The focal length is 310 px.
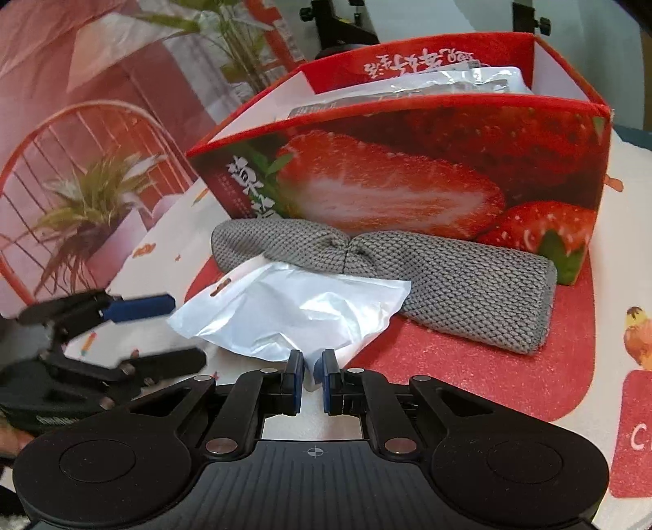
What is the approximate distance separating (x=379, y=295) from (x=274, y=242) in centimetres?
10.4

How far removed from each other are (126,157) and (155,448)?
1.853ft

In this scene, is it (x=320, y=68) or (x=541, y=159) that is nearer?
(x=541, y=159)

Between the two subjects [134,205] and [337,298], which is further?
[134,205]

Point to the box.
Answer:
[408, 163]

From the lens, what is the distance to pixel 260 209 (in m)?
0.256

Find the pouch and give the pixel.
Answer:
(294, 314)

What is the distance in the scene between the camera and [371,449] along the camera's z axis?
0.061 m

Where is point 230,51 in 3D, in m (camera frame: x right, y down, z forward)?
(-0.195, -0.548, 0.543)

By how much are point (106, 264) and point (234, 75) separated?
509mm

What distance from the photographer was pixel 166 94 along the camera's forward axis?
0.468 m

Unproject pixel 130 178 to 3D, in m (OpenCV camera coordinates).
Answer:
(-0.337, -0.195, 0.463)

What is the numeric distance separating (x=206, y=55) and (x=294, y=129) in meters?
0.580

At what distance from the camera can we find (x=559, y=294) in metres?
0.155

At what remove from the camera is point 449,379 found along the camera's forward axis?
162 mm

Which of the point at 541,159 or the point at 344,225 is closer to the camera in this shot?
the point at 541,159

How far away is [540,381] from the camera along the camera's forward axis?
13.3 cm

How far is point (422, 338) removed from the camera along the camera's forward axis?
0.185m

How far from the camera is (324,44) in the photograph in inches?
29.44
